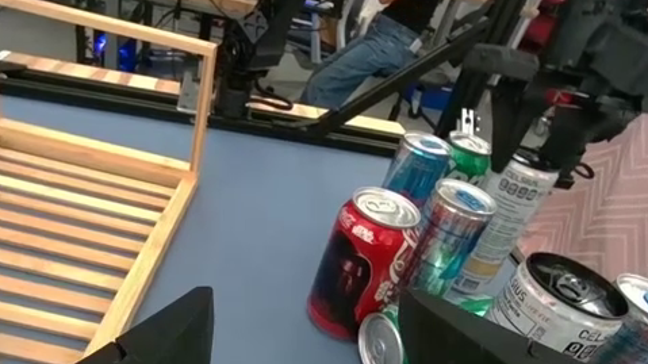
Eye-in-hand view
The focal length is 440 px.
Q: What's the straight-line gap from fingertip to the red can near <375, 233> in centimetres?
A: From the end effector fingertips to the red can near <375, 233> it is 22.7cm.
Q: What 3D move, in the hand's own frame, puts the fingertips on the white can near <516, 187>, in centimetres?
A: Measured from the fingertips in the end effector's frame, the white can near <516, 187> lies 22.0cm to the right, 4.6cm down and 29.7cm forward.
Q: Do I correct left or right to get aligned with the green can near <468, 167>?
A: The side of the gripper that the green can near <468, 167> is on is the right.
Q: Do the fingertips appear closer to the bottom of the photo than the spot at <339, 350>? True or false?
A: False.
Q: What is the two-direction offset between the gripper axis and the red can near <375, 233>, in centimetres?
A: In the gripper's frame, pointing the fingers straight at the red can near <375, 233> calls for a shift of 7.0cm to the right and 5.8cm down.
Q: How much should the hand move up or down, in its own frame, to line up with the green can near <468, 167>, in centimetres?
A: The TCP, moving up or down in the gripper frame to center on the green can near <468, 167>, needs to go 4.5cm down.
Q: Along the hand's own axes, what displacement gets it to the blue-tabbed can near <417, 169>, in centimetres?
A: In the end effector's frame, the offset from the fingertips to the blue-tabbed can near <417, 169> is 13.3cm to the right, 3.4cm down and 31.7cm forward.
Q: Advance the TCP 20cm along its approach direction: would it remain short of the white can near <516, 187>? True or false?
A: true
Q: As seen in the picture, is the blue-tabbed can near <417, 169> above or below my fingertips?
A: In the picture, the blue-tabbed can near <417, 169> is above the fingertips.
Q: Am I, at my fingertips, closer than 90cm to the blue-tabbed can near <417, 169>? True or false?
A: true
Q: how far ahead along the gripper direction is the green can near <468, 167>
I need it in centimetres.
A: Ignoring sideways offset, the green can near <468, 167> is ahead of the fingertips along the approach axis by 38.1cm.
